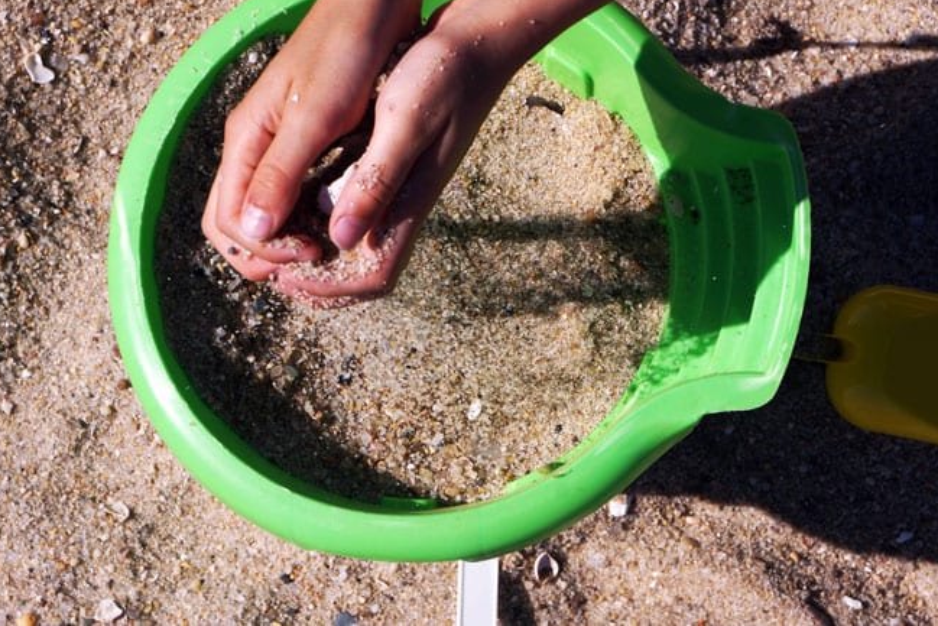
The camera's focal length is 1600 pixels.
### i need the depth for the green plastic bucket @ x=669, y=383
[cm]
64.5 centimeters

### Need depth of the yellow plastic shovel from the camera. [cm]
71.2 centimeters

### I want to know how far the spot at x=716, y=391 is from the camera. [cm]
59.5 centimeters

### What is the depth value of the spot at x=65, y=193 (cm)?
71.9 centimeters

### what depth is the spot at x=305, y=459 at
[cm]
64.6 centimeters

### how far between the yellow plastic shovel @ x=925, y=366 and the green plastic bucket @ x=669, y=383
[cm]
13.9 centimeters

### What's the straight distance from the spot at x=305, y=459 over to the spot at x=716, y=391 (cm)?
16.9 centimeters

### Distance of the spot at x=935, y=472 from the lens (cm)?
72.5 centimeters

